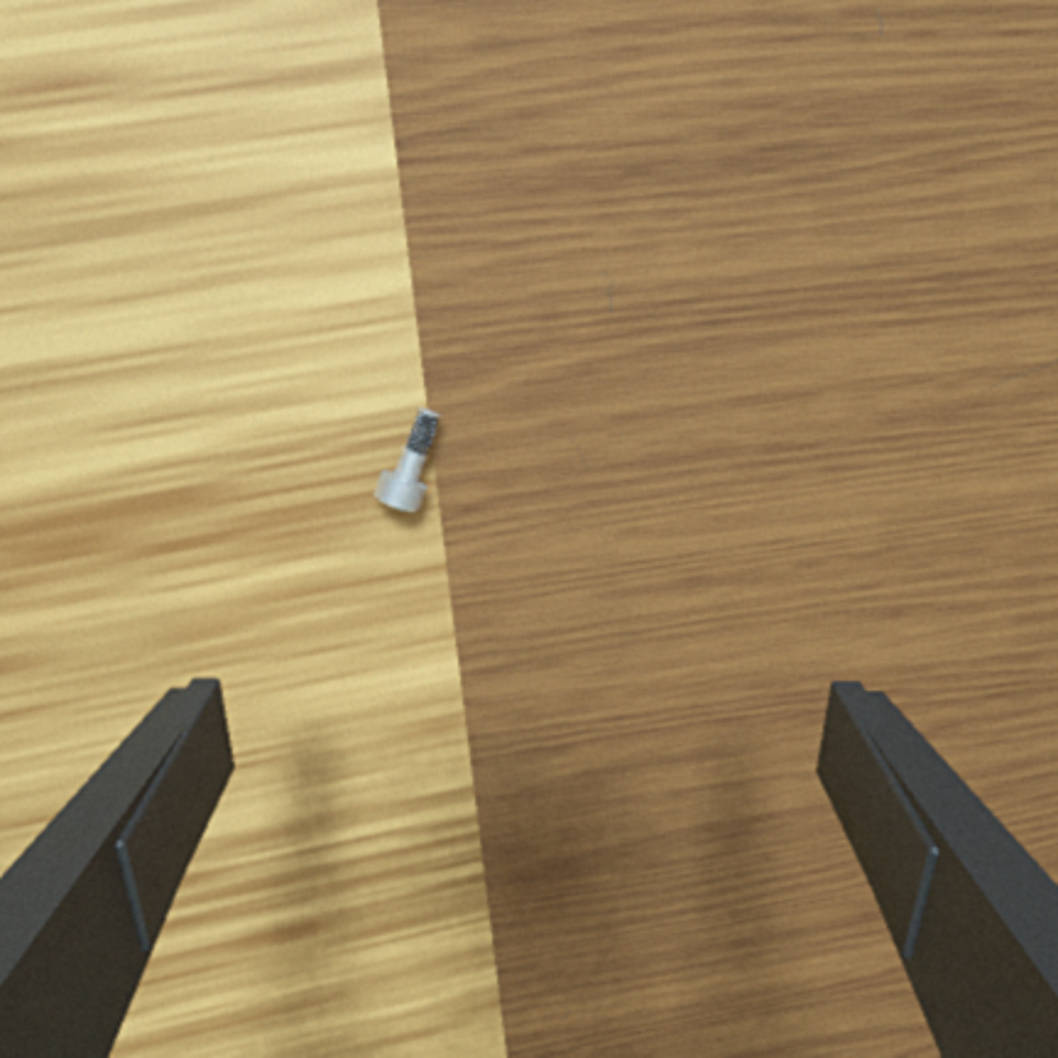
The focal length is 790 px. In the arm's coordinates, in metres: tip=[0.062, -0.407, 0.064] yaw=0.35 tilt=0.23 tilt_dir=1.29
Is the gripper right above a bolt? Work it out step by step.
Bolt: at (410, 466)
Spot straight below the gripper: (485, 584)
Gap right in the image ≈ -0.018 m
Gap up in the image ≈ 0.032 m
Image right, in the arm's axes = (cos(yaw), sin(yaw)) = (cos(0.35), sin(0.35)) = (0.939, 0.343)
Image up, in the arm's axes = (-sin(yaw), cos(yaw)) = (-0.343, 0.939)
Move = gap right × image right + gap up × image up = -0.018 × (0.939, 0.343) + 0.032 × (-0.343, 0.939) = (-0.028, 0.024) m
Target = tip + move = (0.062, -0.407) + (-0.028, 0.024) = (0.034, -0.383) m
Distance to move = √((-0.028)² + 0.024²) = 0.037 m
Lined up (within 0.02 m)? 0.037 ≥ 0.02, so no
